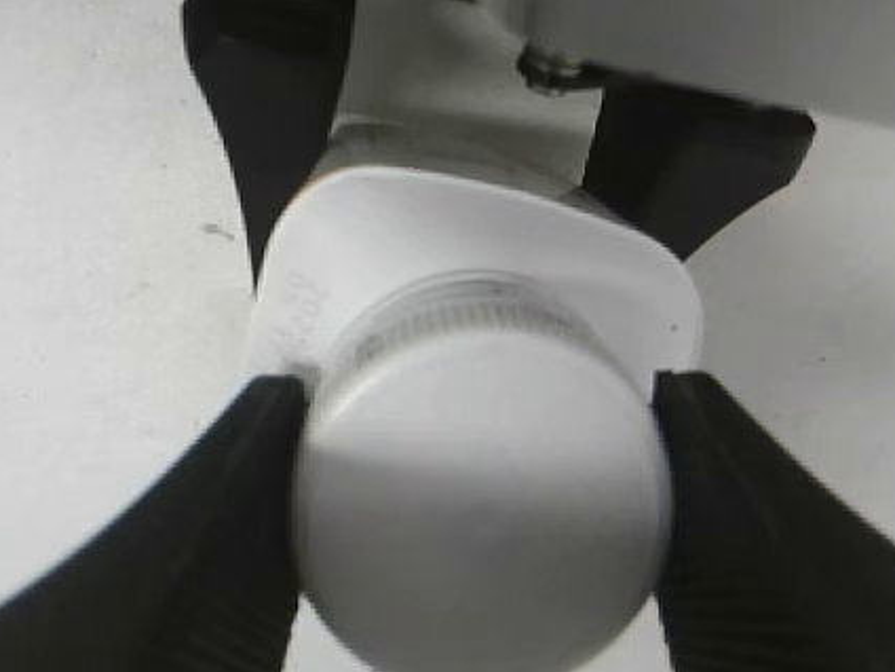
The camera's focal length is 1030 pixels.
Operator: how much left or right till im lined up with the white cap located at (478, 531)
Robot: 0.001 meters to the left
